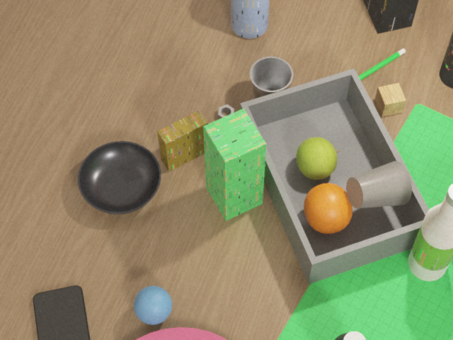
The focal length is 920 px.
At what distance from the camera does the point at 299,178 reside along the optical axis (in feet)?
4.917

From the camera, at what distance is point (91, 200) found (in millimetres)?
1466

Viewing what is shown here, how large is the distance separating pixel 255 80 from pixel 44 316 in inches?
20.41

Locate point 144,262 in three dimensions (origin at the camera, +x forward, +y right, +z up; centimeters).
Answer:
(143.1, -12.7, -14.3)

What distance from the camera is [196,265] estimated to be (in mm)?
1428

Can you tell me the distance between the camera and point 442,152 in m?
1.526

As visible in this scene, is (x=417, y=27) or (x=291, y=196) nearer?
(x=291, y=196)

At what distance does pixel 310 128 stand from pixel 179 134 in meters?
0.239

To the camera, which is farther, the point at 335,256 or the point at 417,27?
the point at 417,27

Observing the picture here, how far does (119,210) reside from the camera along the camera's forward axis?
146.0 cm

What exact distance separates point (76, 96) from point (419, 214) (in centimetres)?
61.1

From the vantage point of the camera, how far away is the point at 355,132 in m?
1.542

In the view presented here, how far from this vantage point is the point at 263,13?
1.593 metres

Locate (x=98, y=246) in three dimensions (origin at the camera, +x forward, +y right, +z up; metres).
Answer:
(1.445, -0.201, -0.119)

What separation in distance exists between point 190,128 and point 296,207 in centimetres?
21.0

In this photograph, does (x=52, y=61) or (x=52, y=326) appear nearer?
(x=52, y=326)

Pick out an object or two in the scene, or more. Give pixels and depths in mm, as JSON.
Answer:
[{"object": "bowl", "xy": [119, 177], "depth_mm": 1501}, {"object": "cup", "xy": [380, 187], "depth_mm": 1372}]

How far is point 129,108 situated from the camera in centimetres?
157.2
